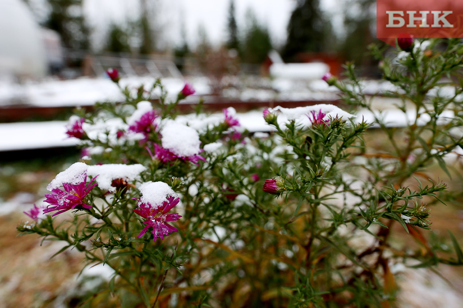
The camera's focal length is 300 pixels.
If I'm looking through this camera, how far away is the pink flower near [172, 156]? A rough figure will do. It's about 19 centimeters away.
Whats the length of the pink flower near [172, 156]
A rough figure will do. Around 4 centimeters long.
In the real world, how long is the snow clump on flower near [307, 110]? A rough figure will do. Approximately 5 centimeters.
